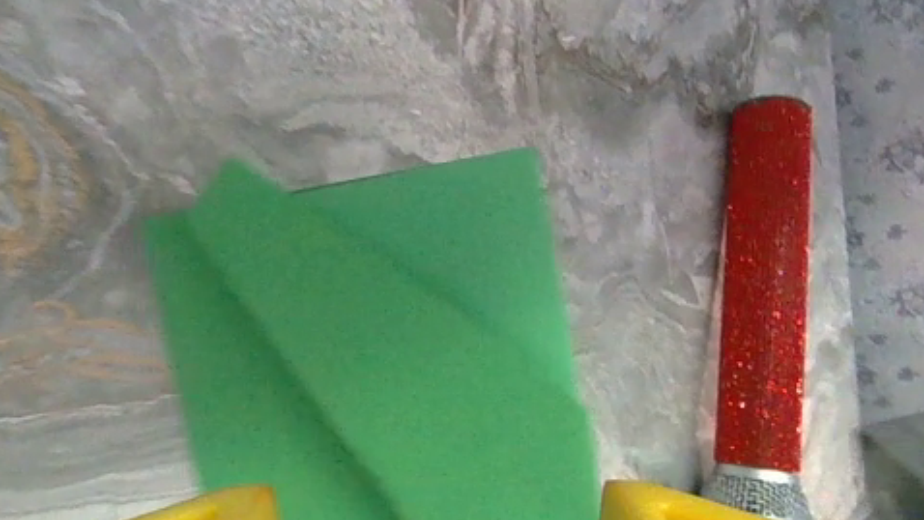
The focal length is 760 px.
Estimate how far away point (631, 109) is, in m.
0.336
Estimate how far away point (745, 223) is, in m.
0.377
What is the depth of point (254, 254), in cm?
18.8
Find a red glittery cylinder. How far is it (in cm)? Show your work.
Position in the image: (770, 128)
Edges: (757, 467), (772, 96)
Size in the image = √((772 − 757)² + (467 − 96)²) = 371 px
Real size ≈ 18.2 cm
Distance from the camera = focal length × real size ÷ size in the image = 760 × 18.2 ÷ 371 = 37.3 cm
